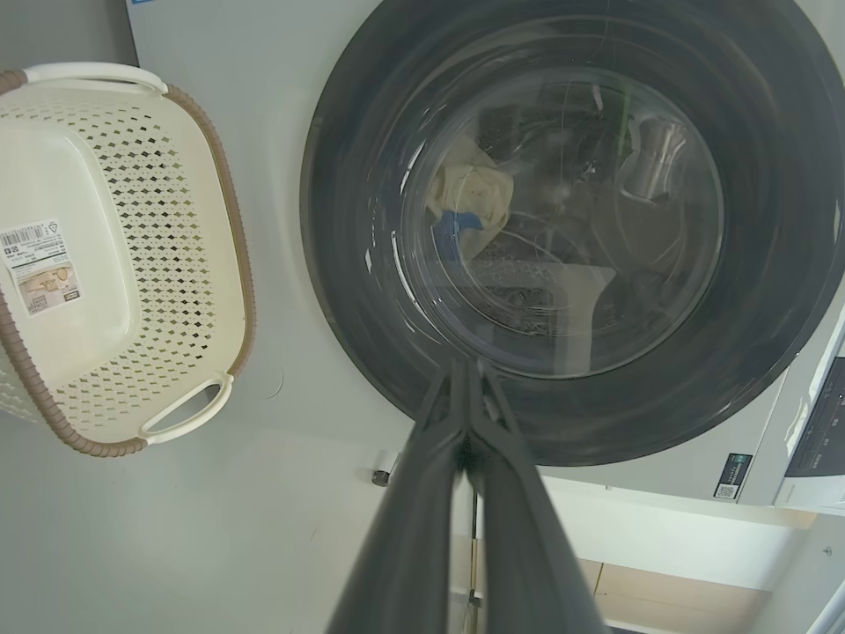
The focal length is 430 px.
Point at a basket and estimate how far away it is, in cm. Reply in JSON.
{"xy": [73, 249], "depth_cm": 39.7}
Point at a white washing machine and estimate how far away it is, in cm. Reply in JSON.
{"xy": [606, 196], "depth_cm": 42.4}
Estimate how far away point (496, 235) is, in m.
0.482
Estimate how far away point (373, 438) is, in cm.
54.2
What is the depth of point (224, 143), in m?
0.432
